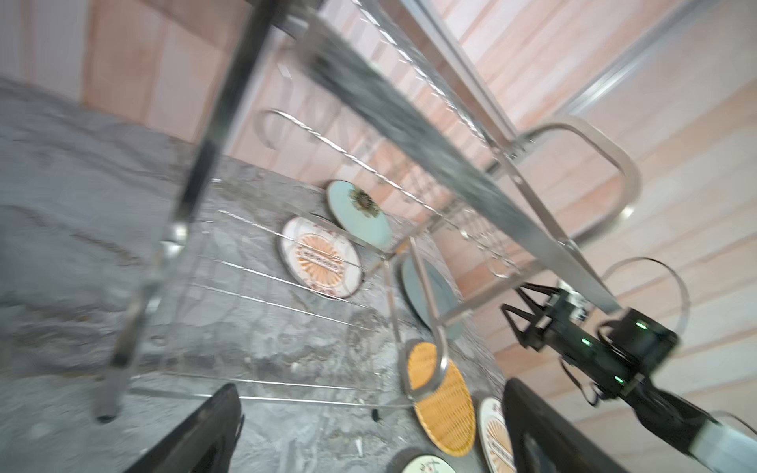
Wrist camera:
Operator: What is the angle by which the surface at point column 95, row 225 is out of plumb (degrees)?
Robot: 90 degrees
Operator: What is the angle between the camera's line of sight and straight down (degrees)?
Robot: 61 degrees
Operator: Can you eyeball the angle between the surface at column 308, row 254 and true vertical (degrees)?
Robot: 89 degrees
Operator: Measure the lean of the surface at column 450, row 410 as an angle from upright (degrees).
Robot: 84 degrees
